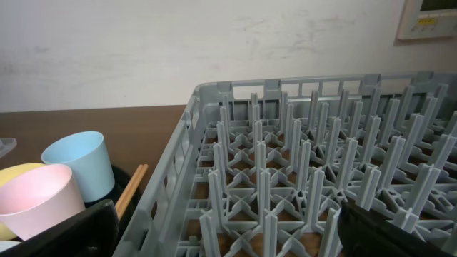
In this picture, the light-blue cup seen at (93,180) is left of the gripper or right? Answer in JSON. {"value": "left"}
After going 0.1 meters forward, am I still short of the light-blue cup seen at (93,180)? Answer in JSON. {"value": true}
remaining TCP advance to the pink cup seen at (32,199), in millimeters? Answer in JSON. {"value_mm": 142}
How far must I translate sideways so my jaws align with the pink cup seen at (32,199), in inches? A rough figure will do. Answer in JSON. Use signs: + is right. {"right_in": -9}
